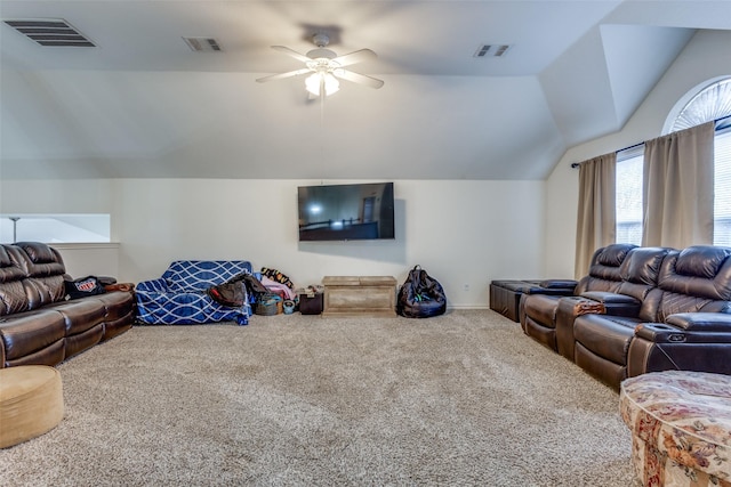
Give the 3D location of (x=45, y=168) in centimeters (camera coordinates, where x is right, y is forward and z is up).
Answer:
(-476, 505, 112)

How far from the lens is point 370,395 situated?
7.99 ft

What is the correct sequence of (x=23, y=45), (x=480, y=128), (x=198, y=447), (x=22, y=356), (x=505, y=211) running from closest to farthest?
1. (x=198, y=447)
2. (x=22, y=356)
3. (x=23, y=45)
4. (x=480, y=128)
5. (x=505, y=211)

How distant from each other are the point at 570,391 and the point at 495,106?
3.37 m

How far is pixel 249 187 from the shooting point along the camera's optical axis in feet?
17.8

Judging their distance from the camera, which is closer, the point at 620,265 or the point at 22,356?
the point at 22,356

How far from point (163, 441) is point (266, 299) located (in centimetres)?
303

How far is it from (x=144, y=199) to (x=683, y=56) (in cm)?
705

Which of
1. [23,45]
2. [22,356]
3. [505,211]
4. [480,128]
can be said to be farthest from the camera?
[505,211]

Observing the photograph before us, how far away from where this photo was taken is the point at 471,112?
438cm

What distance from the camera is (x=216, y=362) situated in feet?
10.1

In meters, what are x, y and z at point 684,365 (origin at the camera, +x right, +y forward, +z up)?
(2.04, 2.17, -0.78)

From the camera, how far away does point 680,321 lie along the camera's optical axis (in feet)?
7.34

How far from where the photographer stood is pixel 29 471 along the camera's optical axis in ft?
5.41

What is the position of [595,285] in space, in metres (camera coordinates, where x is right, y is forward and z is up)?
(2.47, 3.64, -0.45)

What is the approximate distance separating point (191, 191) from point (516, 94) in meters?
4.91

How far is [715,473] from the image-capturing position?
4.05 ft

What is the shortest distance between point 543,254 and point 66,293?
650cm

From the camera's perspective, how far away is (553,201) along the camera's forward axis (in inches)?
212

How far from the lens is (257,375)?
2789 mm

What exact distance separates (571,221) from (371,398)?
13.8 ft

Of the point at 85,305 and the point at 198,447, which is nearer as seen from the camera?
the point at 198,447

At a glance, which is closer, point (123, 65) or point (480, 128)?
point (123, 65)
